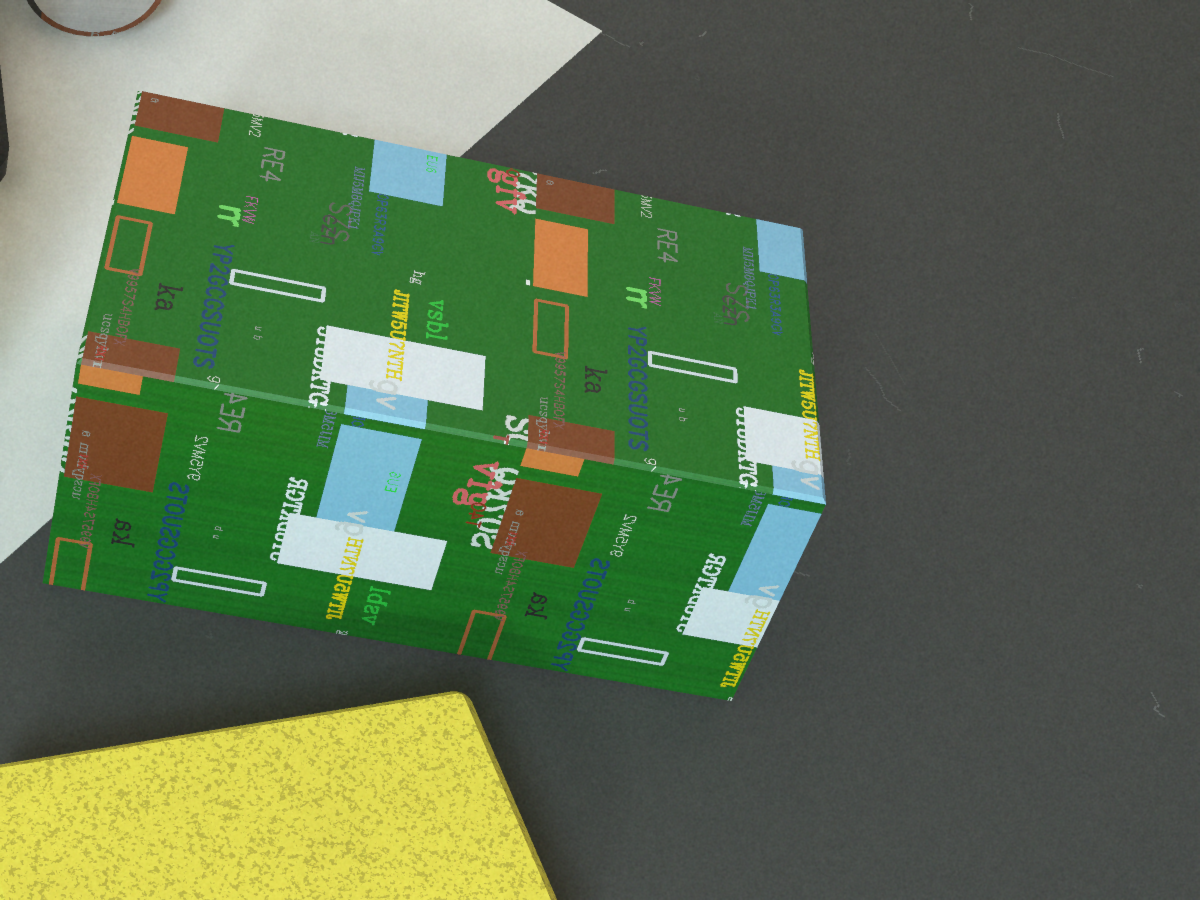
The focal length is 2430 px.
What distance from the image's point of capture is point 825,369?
551mm

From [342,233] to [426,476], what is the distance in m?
0.052

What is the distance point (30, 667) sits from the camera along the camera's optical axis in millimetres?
437

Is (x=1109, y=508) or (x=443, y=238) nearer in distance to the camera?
(x=443, y=238)

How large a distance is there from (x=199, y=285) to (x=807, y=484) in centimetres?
11.4

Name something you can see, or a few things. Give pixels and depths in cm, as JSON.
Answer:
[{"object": "box", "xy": [439, 404], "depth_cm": 42.5}]

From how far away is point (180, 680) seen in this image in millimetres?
444

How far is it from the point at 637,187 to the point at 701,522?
0.528ft

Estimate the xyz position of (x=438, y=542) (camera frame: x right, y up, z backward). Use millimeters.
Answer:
(-29, -17, -441)

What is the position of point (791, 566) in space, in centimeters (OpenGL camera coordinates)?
(3.5, -2.1, -44.6)

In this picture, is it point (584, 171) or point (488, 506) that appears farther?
point (584, 171)

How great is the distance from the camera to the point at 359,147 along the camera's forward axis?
46.8cm

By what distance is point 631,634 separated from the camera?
46.0 centimetres

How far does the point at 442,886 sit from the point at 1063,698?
165 millimetres

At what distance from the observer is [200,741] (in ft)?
1.298

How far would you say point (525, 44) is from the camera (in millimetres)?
607

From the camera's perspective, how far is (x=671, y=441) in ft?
1.423

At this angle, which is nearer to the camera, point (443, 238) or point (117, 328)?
point (117, 328)
